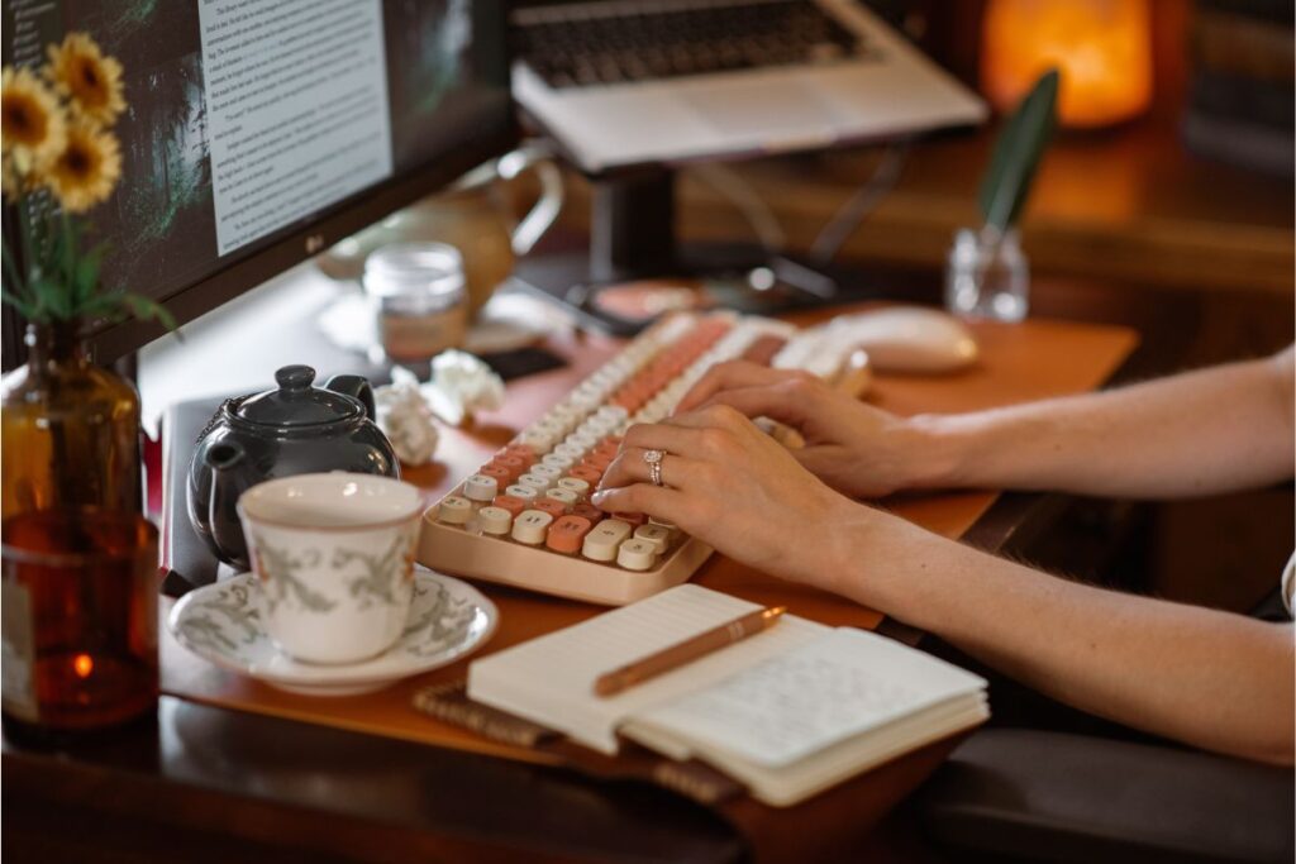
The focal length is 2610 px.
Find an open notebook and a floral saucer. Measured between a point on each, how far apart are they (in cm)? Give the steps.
Open notebook: at (737, 693), depth ~ 116.0 cm
Floral saucer: at (258, 655), depth ~ 119.7 cm
Difference in the image plane ~ 21.8 cm
Depth difference = 119.7 - 116.0 = 3.7 cm
Total distance = sqrt(difference in the image plane**2 + depth difference**2) = sqrt(21.8**2 + 3.7**2) = 22.1 cm
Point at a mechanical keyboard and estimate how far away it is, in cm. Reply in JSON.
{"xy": [581, 444], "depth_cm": 143.1}
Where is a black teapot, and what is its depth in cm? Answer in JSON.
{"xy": [280, 448], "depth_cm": 126.8}
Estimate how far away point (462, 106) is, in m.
1.712
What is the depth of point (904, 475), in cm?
148.0
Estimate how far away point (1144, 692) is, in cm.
124.7
